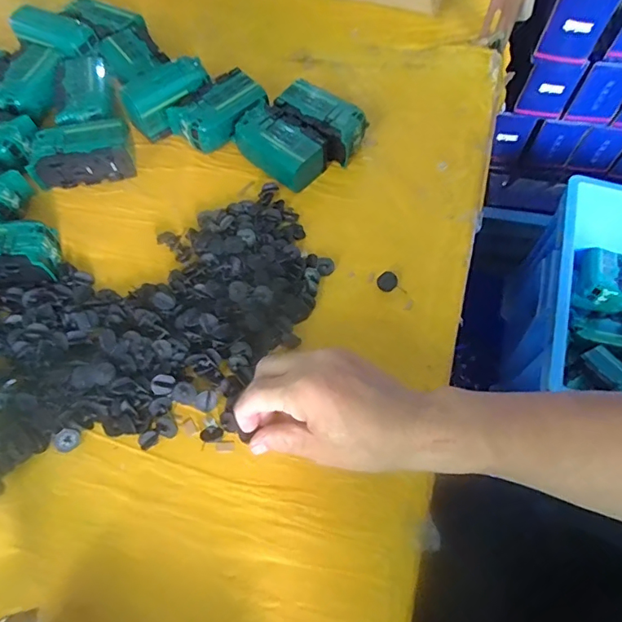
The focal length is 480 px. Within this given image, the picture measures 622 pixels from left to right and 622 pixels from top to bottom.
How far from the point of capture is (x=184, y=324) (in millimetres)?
403

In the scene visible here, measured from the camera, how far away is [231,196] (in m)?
0.49

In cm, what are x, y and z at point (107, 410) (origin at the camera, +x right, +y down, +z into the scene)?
(-16.1, 7.8, 37.8)

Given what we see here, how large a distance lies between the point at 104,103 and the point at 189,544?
436 millimetres

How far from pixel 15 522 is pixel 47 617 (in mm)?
72

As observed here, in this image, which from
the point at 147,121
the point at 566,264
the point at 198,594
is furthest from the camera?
the point at 566,264

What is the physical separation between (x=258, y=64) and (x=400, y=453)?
1.598ft

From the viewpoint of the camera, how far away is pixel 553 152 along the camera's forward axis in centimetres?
82.2

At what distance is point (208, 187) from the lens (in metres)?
0.49

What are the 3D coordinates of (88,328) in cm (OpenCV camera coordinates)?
(-18.8, 1.4, 40.5)

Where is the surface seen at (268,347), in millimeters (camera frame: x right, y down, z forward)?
(-36, 31, 404)

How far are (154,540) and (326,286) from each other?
0.790ft

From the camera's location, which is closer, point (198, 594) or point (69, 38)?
point (198, 594)

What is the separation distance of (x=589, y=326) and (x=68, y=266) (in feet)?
2.44

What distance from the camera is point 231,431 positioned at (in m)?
0.38

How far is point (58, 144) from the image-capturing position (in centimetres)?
46.7

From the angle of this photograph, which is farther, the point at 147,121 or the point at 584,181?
the point at 584,181

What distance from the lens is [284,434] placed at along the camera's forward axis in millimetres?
349

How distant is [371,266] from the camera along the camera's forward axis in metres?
0.44

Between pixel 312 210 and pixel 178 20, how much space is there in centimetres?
34.3

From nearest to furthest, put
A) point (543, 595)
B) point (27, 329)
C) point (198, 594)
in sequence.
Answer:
point (198, 594), point (543, 595), point (27, 329)

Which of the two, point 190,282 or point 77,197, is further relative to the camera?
point 77,197

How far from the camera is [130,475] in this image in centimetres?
36.4
